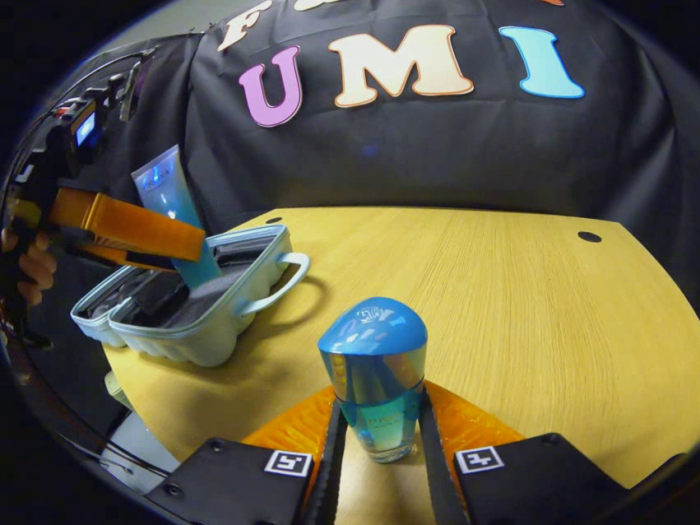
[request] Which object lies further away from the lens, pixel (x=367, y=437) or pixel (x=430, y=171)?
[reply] pixel (x=430, y=171)
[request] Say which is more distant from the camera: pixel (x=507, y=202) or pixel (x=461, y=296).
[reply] pixel (x=507, y=202)
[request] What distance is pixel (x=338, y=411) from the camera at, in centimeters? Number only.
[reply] 10.3
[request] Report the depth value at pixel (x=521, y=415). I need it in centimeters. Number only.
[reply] 15.2
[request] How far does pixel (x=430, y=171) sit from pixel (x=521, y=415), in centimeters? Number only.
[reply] 65.0
